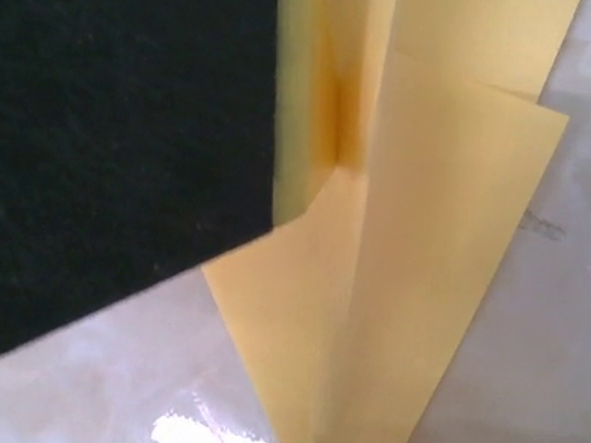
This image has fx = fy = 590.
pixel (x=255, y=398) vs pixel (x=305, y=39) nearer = pixel (x=305, y=39)
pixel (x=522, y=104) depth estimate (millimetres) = 103
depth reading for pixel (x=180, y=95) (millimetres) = 55
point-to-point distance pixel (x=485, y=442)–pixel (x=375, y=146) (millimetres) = 58
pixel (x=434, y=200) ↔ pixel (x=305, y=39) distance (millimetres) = 51
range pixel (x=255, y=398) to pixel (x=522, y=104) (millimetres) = 76
